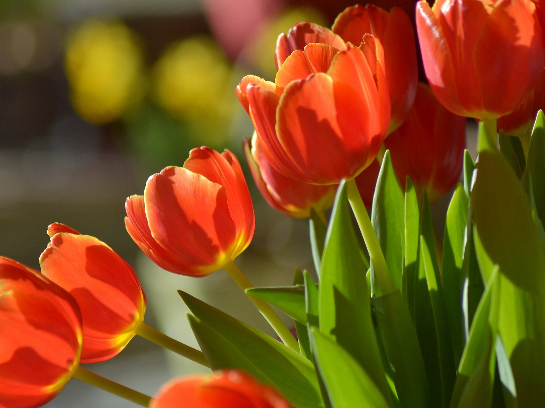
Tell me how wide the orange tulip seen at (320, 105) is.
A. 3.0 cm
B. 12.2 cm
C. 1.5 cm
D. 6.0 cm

D

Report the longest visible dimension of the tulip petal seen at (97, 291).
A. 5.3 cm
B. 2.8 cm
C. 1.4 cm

A

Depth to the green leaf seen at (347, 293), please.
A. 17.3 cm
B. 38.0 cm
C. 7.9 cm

B

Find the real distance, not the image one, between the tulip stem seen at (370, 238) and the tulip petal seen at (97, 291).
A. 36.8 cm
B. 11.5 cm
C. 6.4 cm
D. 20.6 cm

B

